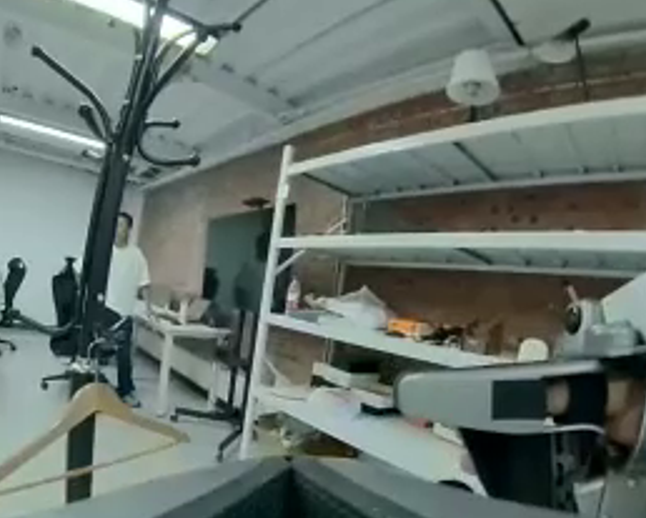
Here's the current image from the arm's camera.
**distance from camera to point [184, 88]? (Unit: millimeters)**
3187 millimeters.

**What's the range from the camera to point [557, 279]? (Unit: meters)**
1.631 meters.

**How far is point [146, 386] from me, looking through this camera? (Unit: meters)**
3.285 meters.

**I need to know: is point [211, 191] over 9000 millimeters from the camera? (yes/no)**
No.

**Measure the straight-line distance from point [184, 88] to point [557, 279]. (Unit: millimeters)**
3266 millimeters.

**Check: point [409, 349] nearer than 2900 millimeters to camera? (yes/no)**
Yes.

